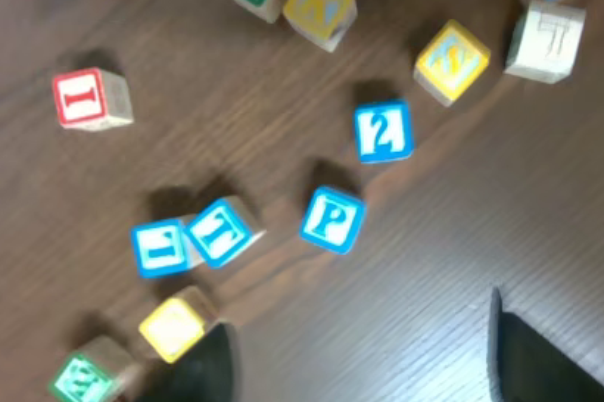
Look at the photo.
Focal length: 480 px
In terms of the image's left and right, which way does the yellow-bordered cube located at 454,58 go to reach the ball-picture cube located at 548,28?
right

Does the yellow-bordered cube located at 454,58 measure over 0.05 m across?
Nope.

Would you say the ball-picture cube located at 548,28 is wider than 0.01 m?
Yep.

